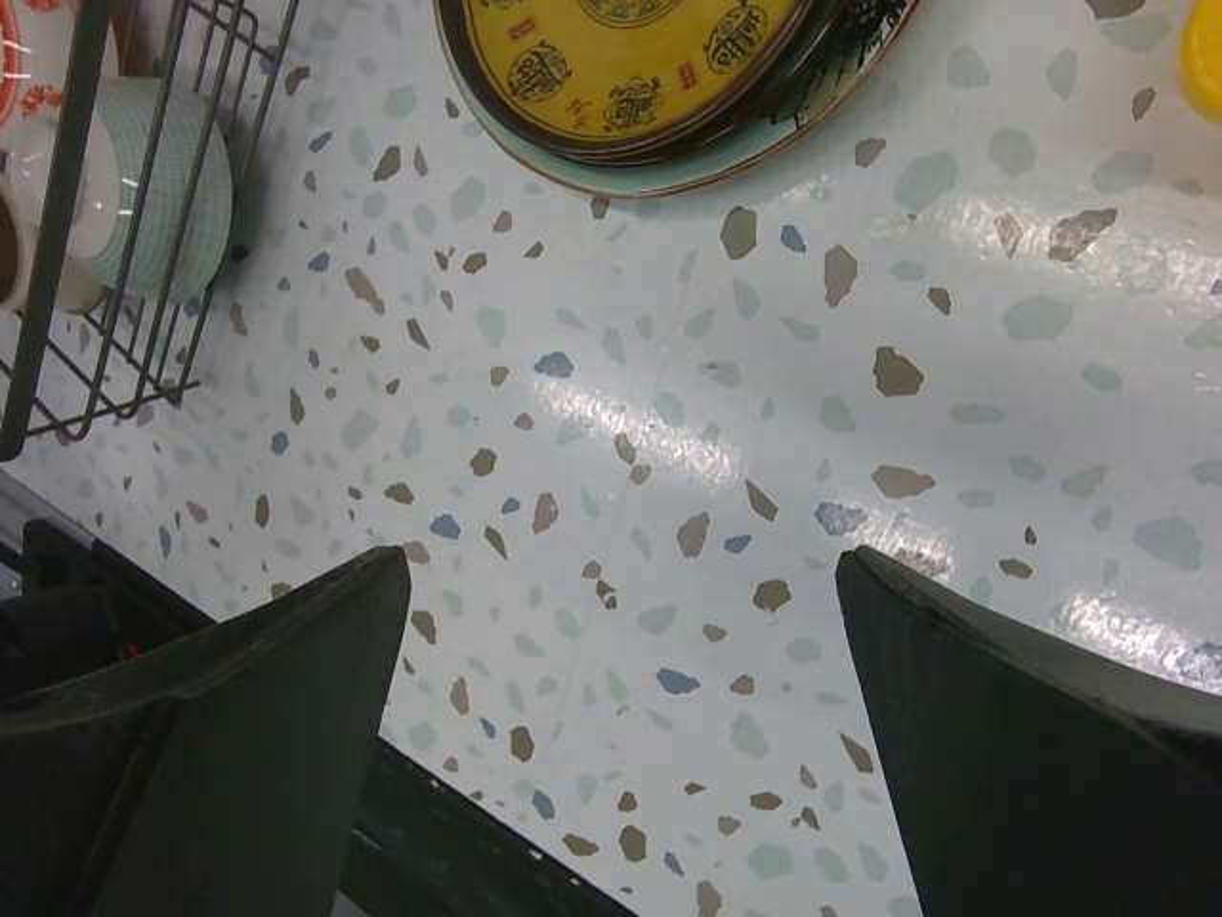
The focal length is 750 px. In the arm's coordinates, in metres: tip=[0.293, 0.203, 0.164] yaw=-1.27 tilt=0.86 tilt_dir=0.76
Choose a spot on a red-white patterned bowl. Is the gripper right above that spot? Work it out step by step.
Red-white patterned bowl: pixel (35, 71)
Going straight down, the gripper lands at: (808, 472)
Error right in the image ≈ -0.373 m
Error up in the image ≈ 0.185 m
Image right, in the arm's axes = (cos(yaw), sin(yaw)) = (cos(-1.27), sin(-1.27)) = (0.296, -0.955)
Image up, in the arm's axes = (-sin(yaw), cos(yaw)) = (0.955, 0.296)
Move = error right × image right + error up × image up = -0.373 × (0.296, -0.955) + 0.185 × (0.955, 0.296) = (0.066, 0.411) m
Goal = tip + move = (0.293, 0.203) + (0.066, 0.411) = (0.359, 0.614) m
Distance to move = √(0.066² + 0.411²) = 0.416 m
Lined up (within 0.02 m)? 0.416 ≥ 0.02, so no
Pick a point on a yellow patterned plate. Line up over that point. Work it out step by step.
Yellow patterned plate: pixel (596, 77)
Going straight down, the gripper lands at: (808, 472)
Error right in the image ≈ -0.071 m
Error up in the image ≈ 0.141 m
Image right, in the arm's axes = (cos(yaw), sin(yaw)) = (cos(-1.27), sin(-1.27)) = (0.296, -0.955)
Image up, in the arm's axes = (-sin(yaw), cos(yaw)) = (0.955, 0.296)
Move = error right × image right + error up × image up = -0.071 × (0.296, -0.955) + 0.141 × (0.955, 0.296) = (0.114, 0.110) m
Goal = tip + move = (0.293, 0.203) + (0.114, 0.110) = (0.407, 0.313) m
Distance to move = √(0.114² + 0.110²) = 0.158 m
Lined up before the move (within 0.02 m)? 0.158 ≥ 0.02, so no
